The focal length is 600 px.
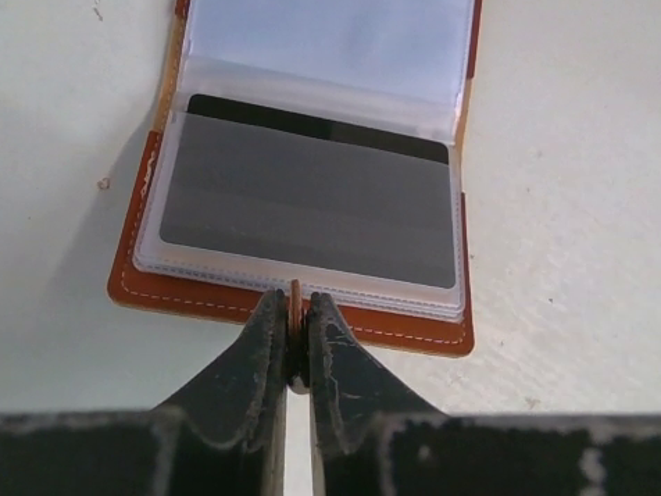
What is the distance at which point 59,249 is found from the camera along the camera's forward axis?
0.18 metres

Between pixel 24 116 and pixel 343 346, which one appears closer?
pixel 343 346

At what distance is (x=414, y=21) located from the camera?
0.697 ft

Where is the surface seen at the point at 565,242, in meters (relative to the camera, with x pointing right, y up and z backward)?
(0.084, 0.002, -0.218)

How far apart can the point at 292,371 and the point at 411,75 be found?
137 millimetres

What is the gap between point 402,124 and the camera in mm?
206

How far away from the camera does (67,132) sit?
0.19 meters

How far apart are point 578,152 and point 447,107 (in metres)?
0.05

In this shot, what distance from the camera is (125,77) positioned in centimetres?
19.1

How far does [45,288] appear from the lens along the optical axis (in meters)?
0.18

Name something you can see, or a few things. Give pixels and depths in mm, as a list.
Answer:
- grey credit card (304, 197): 175 mm

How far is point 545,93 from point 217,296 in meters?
0.14

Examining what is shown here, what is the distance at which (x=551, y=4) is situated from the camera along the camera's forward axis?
8.81 inches

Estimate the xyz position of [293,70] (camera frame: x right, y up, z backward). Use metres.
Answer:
(-0.013, 0.060, -0.200)

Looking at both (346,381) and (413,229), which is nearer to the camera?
(346,381)

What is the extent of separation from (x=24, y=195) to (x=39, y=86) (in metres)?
0.04

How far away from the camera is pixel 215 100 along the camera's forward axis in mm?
186

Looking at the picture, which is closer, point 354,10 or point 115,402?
point 115,402
